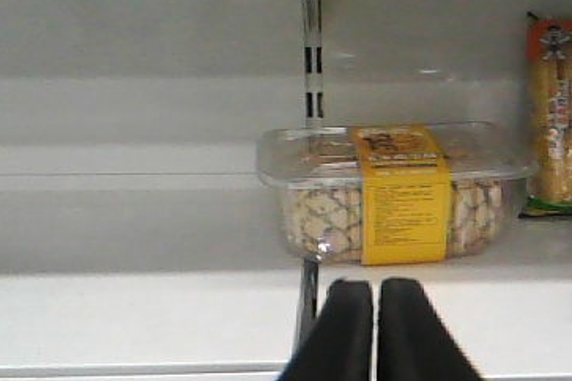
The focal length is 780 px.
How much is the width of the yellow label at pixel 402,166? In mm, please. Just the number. 70
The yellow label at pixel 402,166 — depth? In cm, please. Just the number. 63.9
